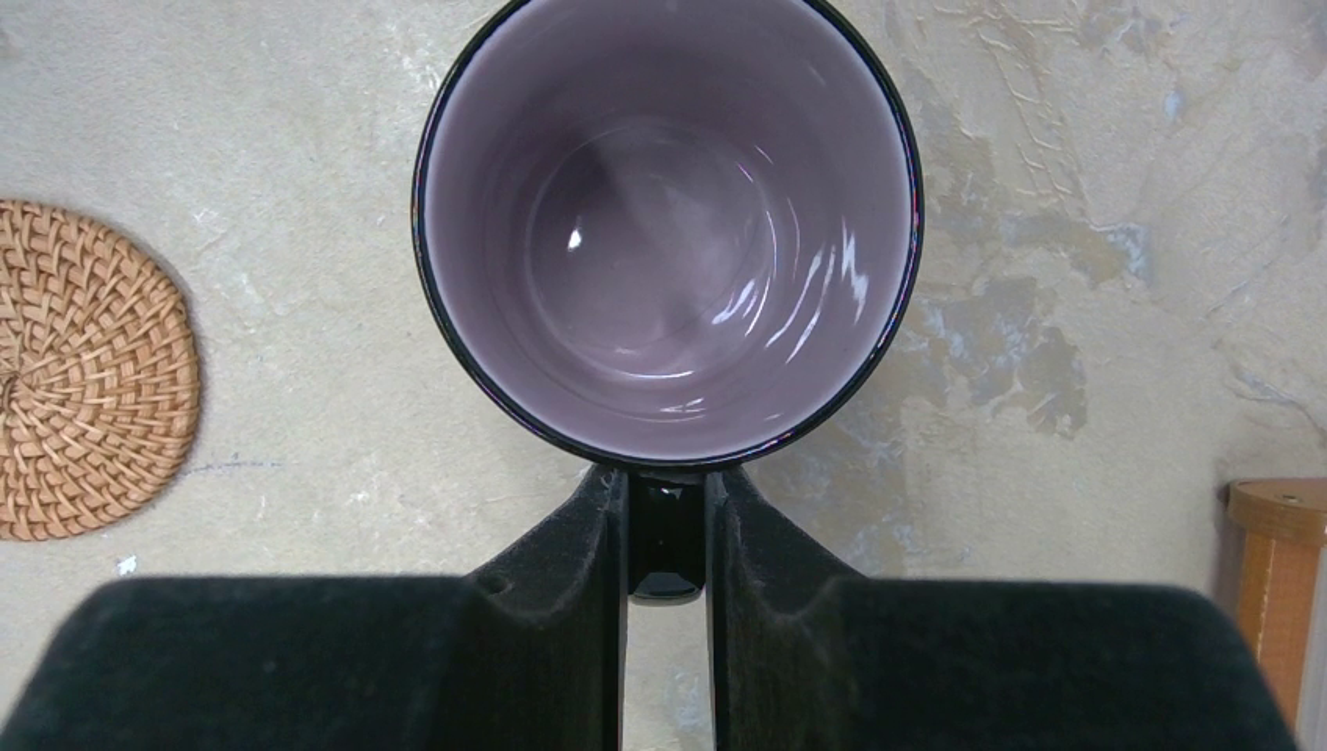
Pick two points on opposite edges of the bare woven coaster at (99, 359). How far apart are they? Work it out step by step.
Actual span ≈ 8.9 cm
Edges: (99, 224), (99, 526)
Span in pixels = 526 - 224 = 302 px
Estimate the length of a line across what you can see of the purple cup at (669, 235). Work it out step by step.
Actual span ≈ 8.5 cm
Edges: (415, 235), (920, 235)
Span in pixels = 920 - 415 = 505 px
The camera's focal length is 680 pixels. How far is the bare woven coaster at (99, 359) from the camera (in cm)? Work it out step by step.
Depth = focal length × actual span / span in pixels = 680 × 8.9 / 302 = 20.0 cm
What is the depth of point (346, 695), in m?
0.03
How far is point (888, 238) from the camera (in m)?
0.12
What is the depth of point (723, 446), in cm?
12.1
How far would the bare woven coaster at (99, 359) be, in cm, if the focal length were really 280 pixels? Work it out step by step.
Depth = focal length × actual span / span in pixels = 280 × 8.9 / 302 = 8.3 cm
